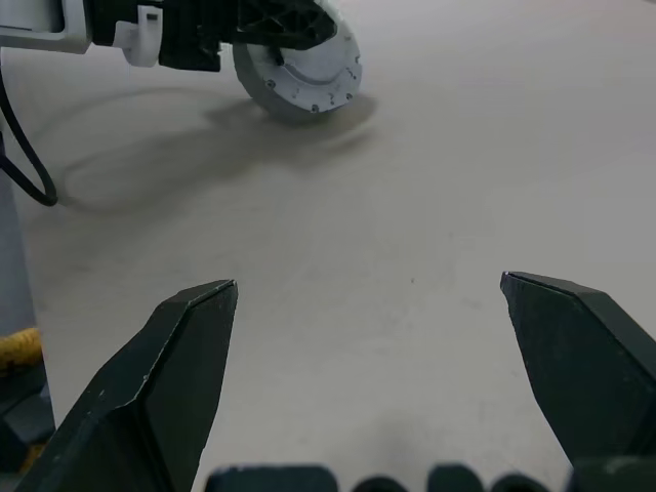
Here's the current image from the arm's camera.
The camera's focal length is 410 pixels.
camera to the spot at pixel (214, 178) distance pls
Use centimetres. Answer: ~24 cm
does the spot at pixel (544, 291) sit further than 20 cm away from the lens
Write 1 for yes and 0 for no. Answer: 0
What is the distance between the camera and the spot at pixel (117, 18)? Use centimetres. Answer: ~19 cm
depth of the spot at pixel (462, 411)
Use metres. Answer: ~0.16 m
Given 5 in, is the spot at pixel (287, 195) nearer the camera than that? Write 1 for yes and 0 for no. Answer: 0
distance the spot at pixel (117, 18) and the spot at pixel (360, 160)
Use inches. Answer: ~6 in
